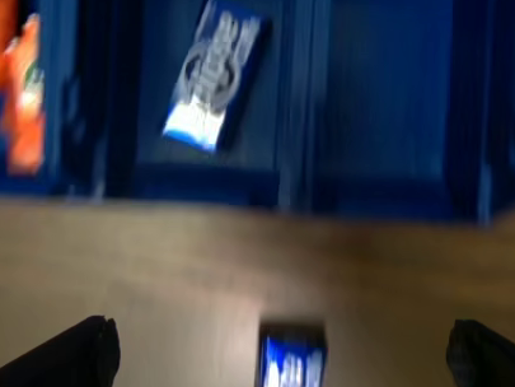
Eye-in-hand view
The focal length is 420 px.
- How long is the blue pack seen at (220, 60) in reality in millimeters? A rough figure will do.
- 76 mm
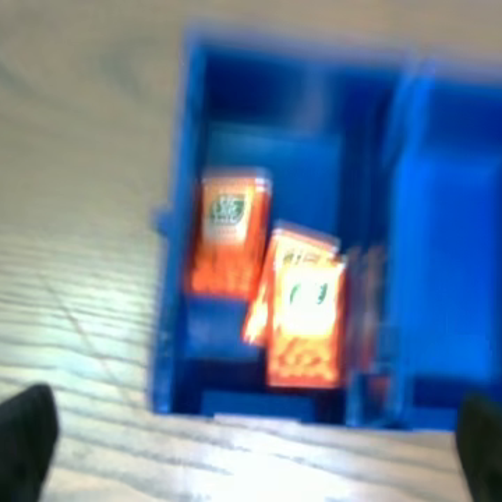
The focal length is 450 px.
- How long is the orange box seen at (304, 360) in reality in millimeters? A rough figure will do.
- 64 mm
